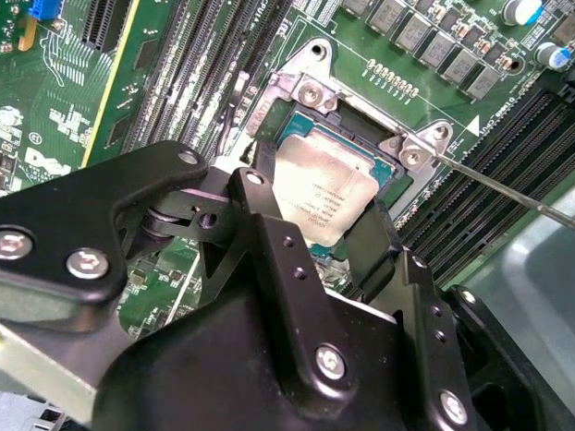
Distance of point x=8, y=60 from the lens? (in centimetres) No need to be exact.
13 cm
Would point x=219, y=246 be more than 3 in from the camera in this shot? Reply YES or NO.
YES
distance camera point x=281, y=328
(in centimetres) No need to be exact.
7 cm
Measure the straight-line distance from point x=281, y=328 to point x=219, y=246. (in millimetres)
52 mm
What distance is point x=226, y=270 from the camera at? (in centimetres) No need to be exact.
10 cm
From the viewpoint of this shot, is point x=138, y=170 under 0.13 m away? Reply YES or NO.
YES
